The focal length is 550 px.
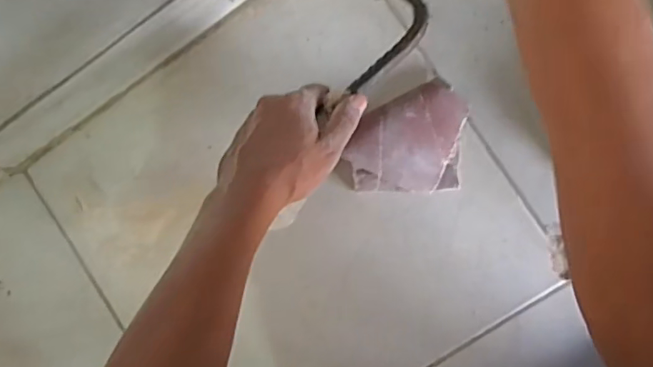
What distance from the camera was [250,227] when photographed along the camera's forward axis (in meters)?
0.399

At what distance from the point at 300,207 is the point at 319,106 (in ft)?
0.386

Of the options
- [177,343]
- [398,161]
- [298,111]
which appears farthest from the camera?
[398,161]

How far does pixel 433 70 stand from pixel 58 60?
0.327 metres

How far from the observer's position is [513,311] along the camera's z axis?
509 mm

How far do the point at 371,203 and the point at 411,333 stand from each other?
13.1 centimetres

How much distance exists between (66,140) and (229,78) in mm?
185

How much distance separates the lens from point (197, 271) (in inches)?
14.66

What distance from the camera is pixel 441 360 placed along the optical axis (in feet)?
1.695

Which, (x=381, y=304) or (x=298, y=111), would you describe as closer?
(x=298, y=111)

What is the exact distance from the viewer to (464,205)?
51.6 cm

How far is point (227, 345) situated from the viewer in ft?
1.238

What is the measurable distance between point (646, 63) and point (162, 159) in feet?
1.461

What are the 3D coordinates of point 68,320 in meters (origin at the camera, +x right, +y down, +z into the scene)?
(-0.267, 0.143, 0.581)

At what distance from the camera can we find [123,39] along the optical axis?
1.580 feet

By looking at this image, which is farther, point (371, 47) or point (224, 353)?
point (371, 47)

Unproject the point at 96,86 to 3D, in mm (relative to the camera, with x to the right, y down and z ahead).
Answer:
(-213, -90, 516)

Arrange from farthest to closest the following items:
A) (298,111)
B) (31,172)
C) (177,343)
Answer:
(31,172), (298,111), (177,343)

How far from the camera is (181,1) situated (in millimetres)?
476

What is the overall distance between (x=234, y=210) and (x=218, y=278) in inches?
1.96

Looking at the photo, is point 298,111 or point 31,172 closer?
point 298,111

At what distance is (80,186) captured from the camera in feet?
1.875

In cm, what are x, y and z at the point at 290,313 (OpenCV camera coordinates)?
(-3.5, 12.9, 54.5)
